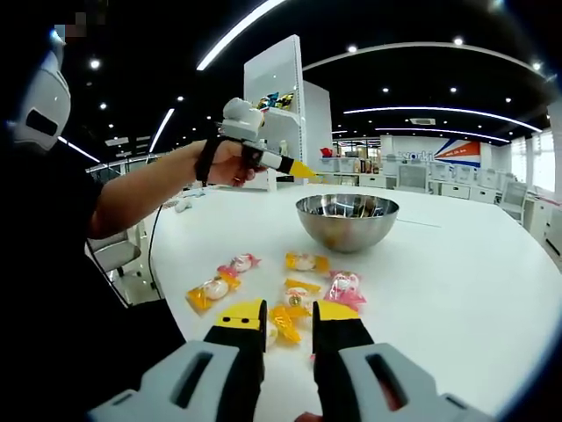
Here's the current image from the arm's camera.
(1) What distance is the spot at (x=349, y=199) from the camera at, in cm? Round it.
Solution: about 40 cm
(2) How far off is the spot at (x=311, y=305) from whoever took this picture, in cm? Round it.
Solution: about 19 cm
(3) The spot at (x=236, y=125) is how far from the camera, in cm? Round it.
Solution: about 28 cm
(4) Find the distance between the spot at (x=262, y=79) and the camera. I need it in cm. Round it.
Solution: about 138 cm
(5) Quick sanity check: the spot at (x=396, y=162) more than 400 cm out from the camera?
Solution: no
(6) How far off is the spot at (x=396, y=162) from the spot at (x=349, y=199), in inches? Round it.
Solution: about 82 in
